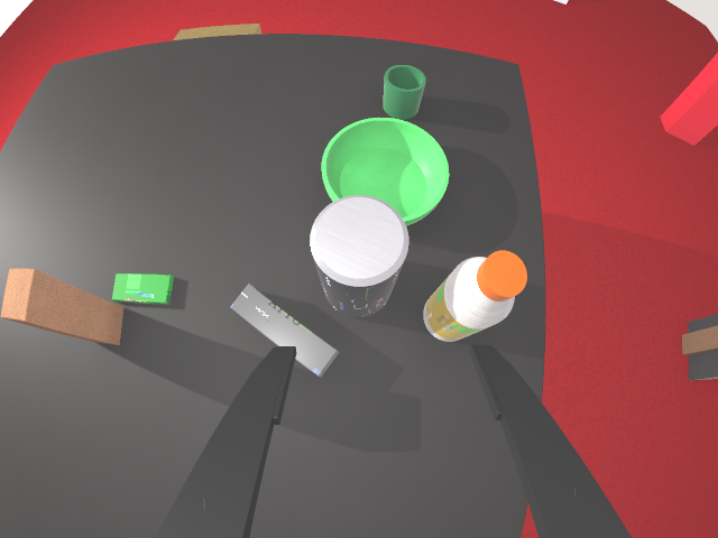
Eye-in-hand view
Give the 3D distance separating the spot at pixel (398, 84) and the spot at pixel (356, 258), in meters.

Approximately 0.289 m

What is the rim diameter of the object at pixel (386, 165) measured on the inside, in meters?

Approximately 0.120 m

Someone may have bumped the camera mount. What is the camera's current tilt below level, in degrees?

Approximately 72°

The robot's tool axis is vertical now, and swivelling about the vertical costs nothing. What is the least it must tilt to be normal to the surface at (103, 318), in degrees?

Approximately 90°

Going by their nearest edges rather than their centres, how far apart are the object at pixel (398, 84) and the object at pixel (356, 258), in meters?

Approximately 0.180 m

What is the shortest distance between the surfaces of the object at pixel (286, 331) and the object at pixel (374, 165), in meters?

Approximately 0.108 m

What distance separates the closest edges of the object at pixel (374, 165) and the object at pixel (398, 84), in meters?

Approximately 0.033 m

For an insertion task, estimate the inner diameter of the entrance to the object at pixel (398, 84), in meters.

Approximately 0.041 m

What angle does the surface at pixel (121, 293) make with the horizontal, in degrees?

Approximately 0°

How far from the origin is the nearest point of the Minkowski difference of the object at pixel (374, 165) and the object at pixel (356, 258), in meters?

Approximately 0.019 m

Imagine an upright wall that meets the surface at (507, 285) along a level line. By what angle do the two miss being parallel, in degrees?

Approximately 90°

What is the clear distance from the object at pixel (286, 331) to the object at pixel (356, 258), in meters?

Approximately 0.031 m

